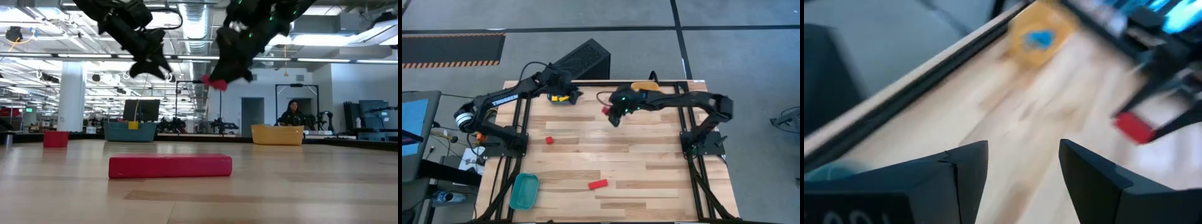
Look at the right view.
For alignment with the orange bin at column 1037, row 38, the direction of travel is right.
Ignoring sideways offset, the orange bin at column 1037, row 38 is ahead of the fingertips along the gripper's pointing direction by 370 millimeters.
